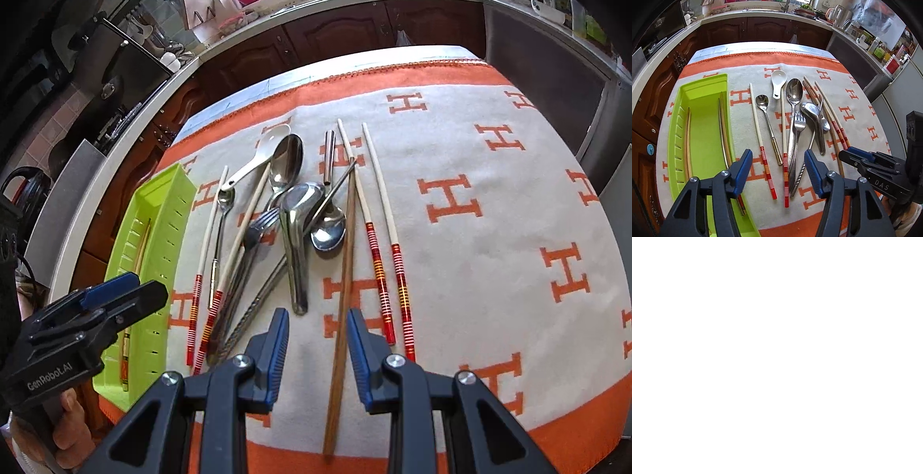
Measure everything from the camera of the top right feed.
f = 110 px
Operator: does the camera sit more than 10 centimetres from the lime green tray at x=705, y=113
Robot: Yes.
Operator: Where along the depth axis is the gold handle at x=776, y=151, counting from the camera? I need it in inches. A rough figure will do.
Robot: 7 inches.
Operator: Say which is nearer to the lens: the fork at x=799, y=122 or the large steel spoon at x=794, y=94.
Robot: The fork.
